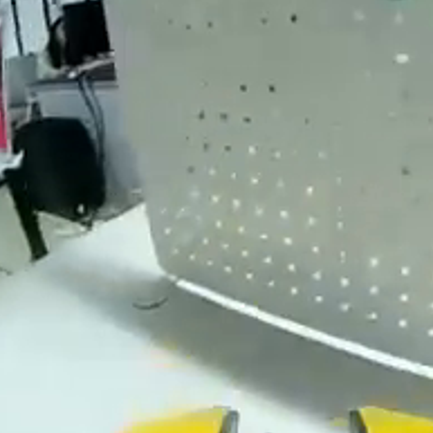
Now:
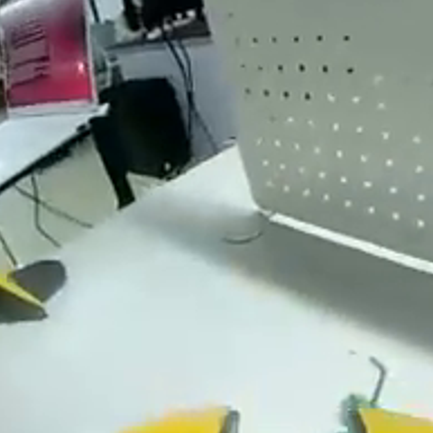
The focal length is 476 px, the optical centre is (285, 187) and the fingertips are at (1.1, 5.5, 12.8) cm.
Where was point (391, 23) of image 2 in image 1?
[295, 104]
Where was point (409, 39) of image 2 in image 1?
[312, 121]
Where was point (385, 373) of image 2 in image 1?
out of view
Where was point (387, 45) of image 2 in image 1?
[291, 123]
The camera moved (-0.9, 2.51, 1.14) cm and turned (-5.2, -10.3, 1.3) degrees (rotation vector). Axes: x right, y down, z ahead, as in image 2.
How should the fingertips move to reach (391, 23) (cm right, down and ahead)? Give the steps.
Match in image 1: (295, 104)
Lens distortion: too large to triangulate
Estimated depth ≈ 31.8 cm
Right of the camera ≈ 7.5 cm
Down from the camera ≈ -11.7 cm
Offset = (right, down, depth) - fingertips = (7.5, -11.7, 31.8) - (1.1, 5.5, 12.8) = (6.4, -17.2, 19.0) cm
Between the fingers? no
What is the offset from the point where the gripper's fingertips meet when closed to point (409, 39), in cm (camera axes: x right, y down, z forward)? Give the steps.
Match in image 1: (312, 121)
Lens distortion: too large to triangulate
Estimated depth ≈ 31.3 cm
Right of the camera ≈ 8.7 cm
Down from the camera ≈ -10.4 cm
Offset = (right, down, depth) - fingertips = (8.7, -10.4, 31.3) - (1.1, 5.5, 12.8) = (7.6, -15.9, 18.5) cm
Between the fingers? no
